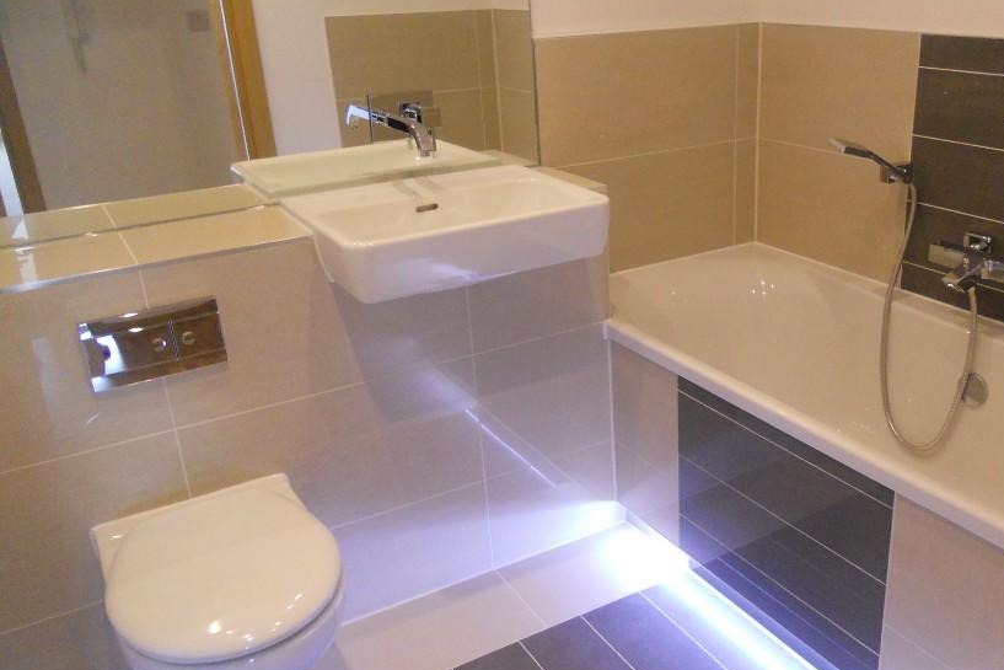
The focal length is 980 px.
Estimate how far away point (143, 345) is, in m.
1.73
